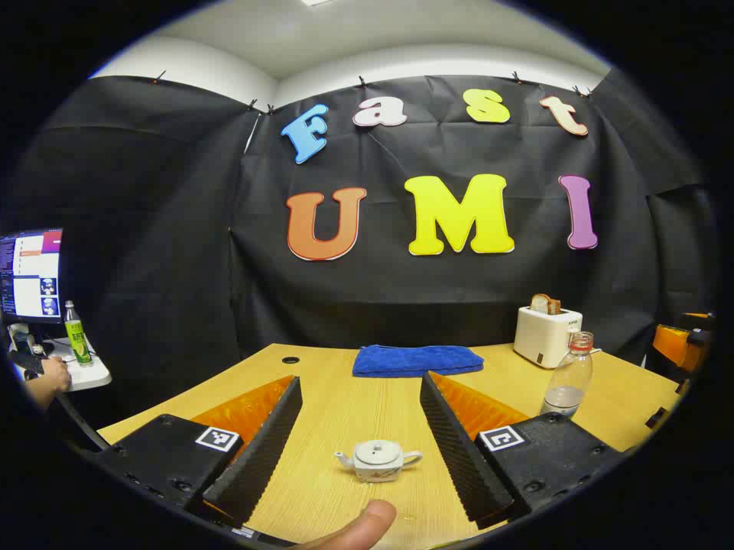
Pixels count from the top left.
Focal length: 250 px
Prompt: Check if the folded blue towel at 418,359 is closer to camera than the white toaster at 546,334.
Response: no

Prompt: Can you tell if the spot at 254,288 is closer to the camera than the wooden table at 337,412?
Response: no

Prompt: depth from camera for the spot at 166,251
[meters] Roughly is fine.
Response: about 0.63 m

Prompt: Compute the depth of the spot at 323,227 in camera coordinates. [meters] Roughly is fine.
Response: about 0.84 m

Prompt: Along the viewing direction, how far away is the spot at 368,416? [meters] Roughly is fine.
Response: about 0.38 m

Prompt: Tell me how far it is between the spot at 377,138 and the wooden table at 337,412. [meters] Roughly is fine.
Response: about 1.02 m

